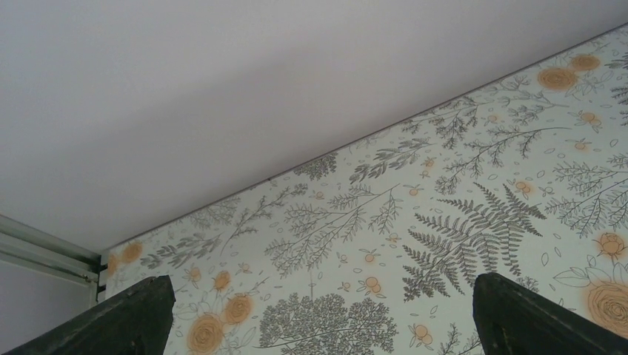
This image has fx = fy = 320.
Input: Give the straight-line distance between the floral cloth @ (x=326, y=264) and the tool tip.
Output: 9.6 inches.
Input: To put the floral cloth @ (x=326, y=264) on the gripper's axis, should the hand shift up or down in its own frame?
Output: Down.
